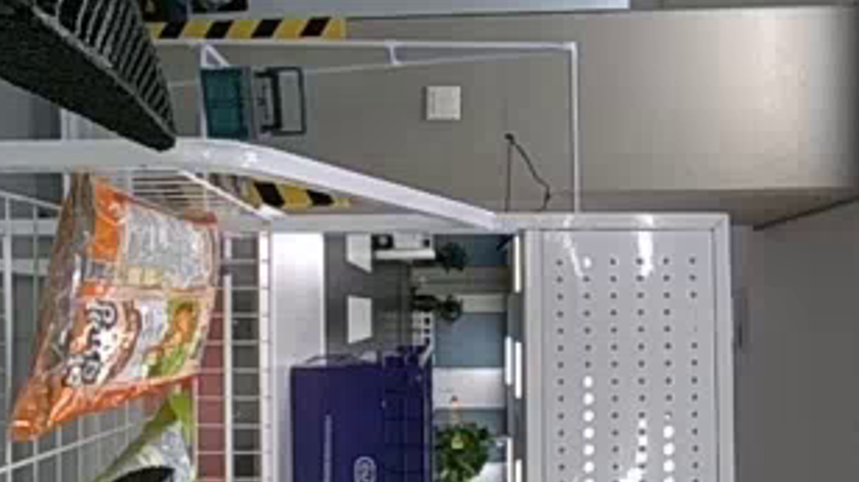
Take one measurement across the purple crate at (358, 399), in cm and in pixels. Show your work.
Physical span ≈ 33.0 cm
Edges: (294, 468), (430, 468)
Span in pixels = 430 - 294 = 136 px
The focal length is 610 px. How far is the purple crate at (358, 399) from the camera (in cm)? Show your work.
Distance = focal length * physical span / span in pixels = 610 * 33.0 / 136 = 148.0 cm
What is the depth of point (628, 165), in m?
2.211
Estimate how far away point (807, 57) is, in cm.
218.2
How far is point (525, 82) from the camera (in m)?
2.250
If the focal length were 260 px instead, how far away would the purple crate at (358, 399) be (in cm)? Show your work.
Distance = focal length * physical span / span in pixels = 260 * 33.0 / 136 = 63.1 cm
